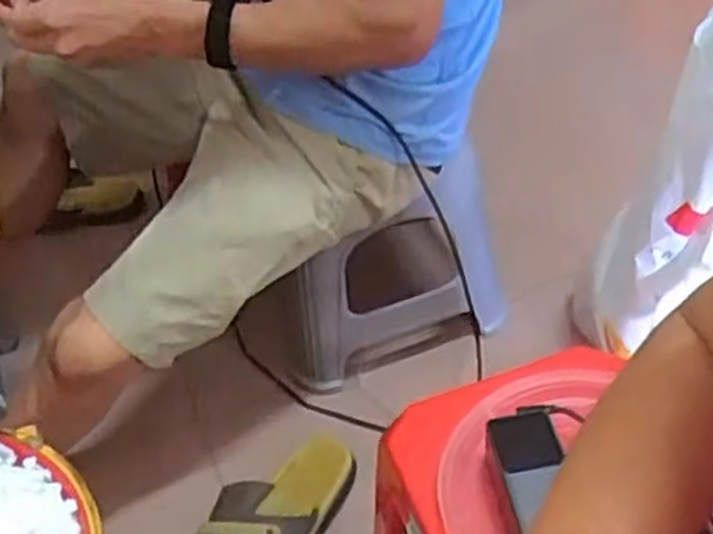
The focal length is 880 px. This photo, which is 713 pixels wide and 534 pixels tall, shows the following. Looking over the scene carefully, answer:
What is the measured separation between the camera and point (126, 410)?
1.18 metres

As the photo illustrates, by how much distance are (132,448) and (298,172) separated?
0.51 metres

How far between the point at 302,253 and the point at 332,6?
26.6cm

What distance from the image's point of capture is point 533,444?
28.98 inches

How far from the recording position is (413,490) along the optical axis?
2.420ft

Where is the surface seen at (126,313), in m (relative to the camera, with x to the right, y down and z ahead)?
(-0.223, 0.045, 0.853)

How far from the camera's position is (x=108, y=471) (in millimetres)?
1183

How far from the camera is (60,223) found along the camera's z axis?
1509 millimetres

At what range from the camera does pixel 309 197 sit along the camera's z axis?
0.90 meters

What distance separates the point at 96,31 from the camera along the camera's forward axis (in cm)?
79.0

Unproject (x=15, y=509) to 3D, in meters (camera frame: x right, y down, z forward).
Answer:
(-0.179, 0.128, 0.464)

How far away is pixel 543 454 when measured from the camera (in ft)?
2.42

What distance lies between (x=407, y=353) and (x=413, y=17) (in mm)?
542

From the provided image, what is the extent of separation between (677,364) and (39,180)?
1.19 m

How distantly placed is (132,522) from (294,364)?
0.894ft

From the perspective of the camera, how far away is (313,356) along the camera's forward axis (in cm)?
113.8

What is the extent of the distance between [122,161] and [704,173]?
75.7cm

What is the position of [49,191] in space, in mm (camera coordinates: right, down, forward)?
(-485, -119, 1392)
